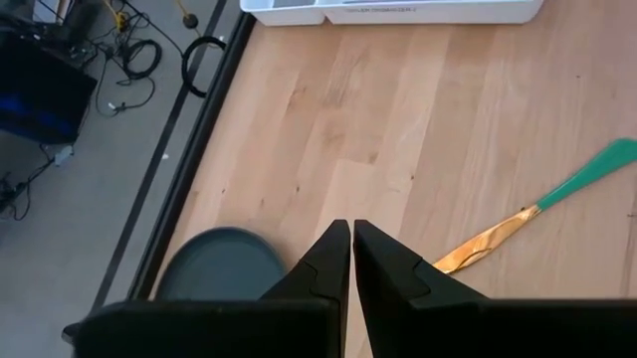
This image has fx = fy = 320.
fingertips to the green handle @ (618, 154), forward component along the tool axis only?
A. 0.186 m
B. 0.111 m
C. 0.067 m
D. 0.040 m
A
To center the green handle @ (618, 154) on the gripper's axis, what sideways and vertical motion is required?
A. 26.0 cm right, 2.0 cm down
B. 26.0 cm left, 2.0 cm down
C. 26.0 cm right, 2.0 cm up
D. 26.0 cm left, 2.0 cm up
A
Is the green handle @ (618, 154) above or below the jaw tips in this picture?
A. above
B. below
A
